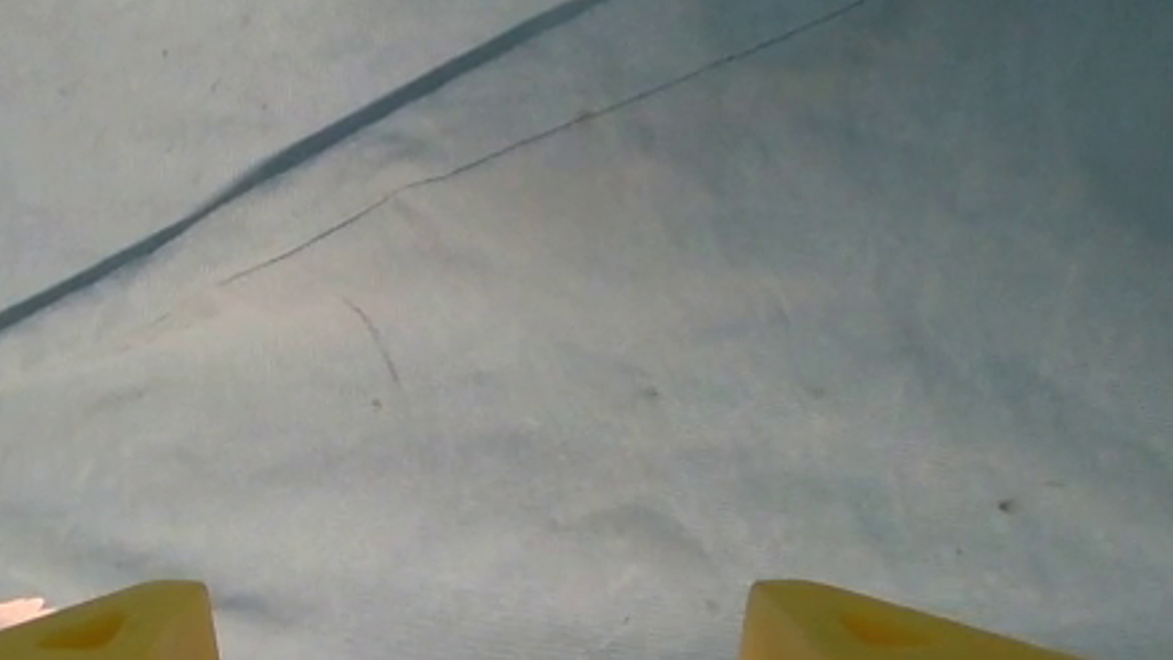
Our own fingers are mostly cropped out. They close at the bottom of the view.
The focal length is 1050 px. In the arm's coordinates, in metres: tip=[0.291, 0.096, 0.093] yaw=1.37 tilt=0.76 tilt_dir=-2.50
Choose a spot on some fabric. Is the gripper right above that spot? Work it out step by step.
Fabric: at (471, 126)
Where the gripper would land: (786, 471)
Offset right in the picture ≈ -0.058 m
Offset up in the picture ≈ 0.058 m
Picture right, in the arm's axes = (cos(yaw), sin(yaw)) = (cos(1.37), sin(1.37)) = (0.199, 0.980)
Picture up, in the arm's axes = (-sin(yaw), cos(yaw)) = (-0.980, 0.199)
Move = offset right × picture right + offset up × picture up = -0.058 × (0.199, 0.980) + 0.058 × (-0.980, 0.199) = (-0.068, -0.045) m
New position = tip + move = (0.291, 0.096) + (-0.068, -0.045) = (0.223, 0.051) m
Length of the move = √((-0.068)² + (-0.045)²) = 0.082 m
Lined up (within 0.02 m)? 0.082 ≥ 0.02, so no
